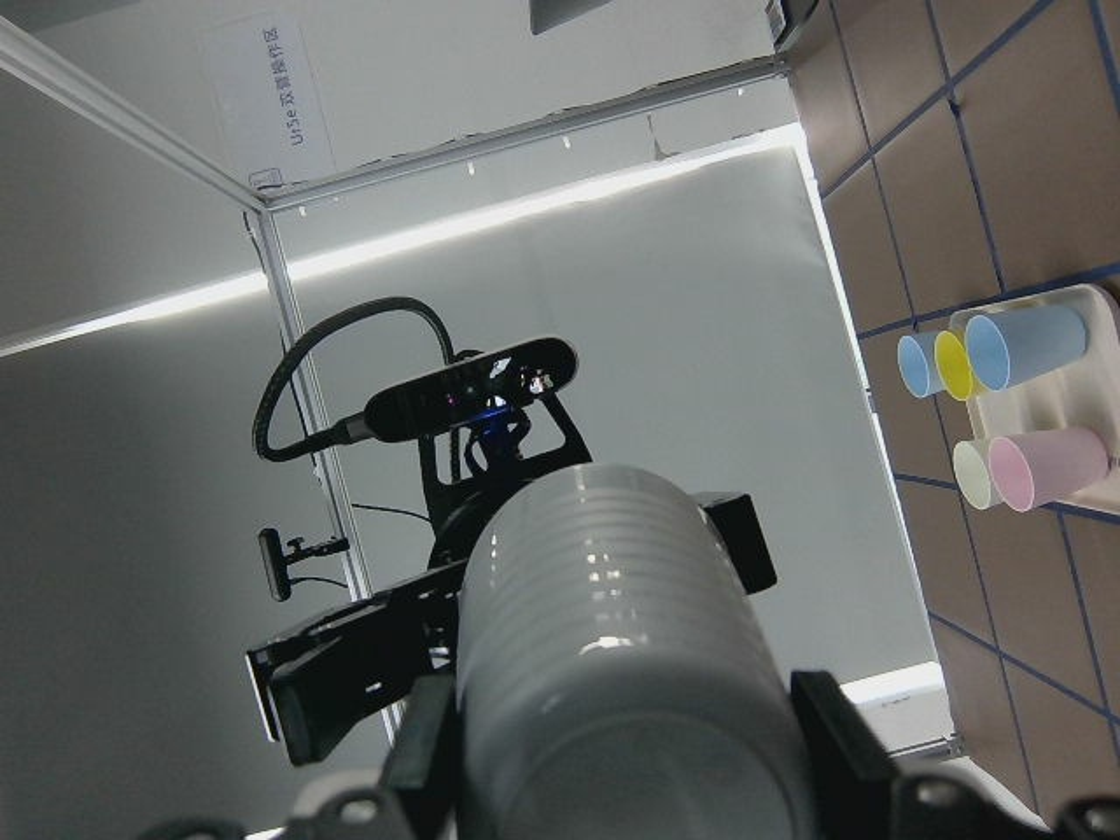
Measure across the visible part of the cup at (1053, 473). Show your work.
Physical size ≈ 6.4 cm
Endpoints: (1037, 432), (1062, 496)
Apparent size = sqrt((1062 - 1037)^2 + (496 - 432)^2) = 69 px
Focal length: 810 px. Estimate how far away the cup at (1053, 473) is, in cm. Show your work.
Distance from the camera = focal length * physical size / apparent size = 810 * 6.4 / 69 = 75.1 cm
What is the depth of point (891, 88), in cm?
101.6
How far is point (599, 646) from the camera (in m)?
0.125
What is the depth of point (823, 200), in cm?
134.5
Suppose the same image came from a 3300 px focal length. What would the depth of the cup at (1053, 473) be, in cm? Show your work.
Distance from the camera = focal length * physical size / apparent size = 3300 * 6.4 / 69 = 306.1 cm
